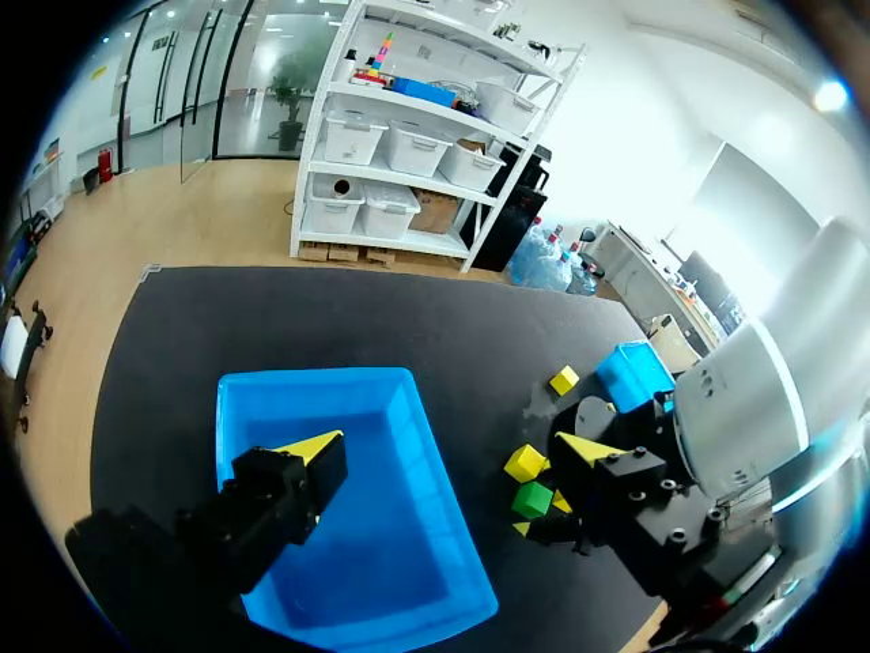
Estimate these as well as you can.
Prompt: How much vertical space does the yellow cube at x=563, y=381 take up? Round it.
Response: 0.03 metres

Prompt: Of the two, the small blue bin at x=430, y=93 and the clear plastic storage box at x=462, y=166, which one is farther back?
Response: the clear plastic storage box

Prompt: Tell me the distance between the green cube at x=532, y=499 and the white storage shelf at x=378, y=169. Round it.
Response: 1.41 metres

